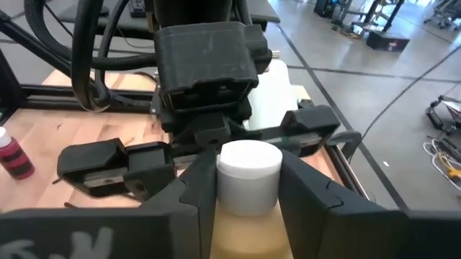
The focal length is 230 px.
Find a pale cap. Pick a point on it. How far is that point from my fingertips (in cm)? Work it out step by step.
Where the fingertips would meet: at (251, 170), depth ≈ 10.9 cm
Pale cap: at (248, 162), depth ≈ 9.0 cm
Forward = object depth − fingertip depth = 9.0 − 10.9 = -1.9 cm
Right of the fingertips ≈ -0.3 cm
Down from the fingertips ≈ -0.6 cm
Straight-line distance = √(forward² + right² + down²) = √((-1.9)² + (-0.3)² + (-0.6)²) = 2.0 cm
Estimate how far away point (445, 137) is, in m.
2.124
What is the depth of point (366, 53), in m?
3.520
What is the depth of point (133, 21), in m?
0.848
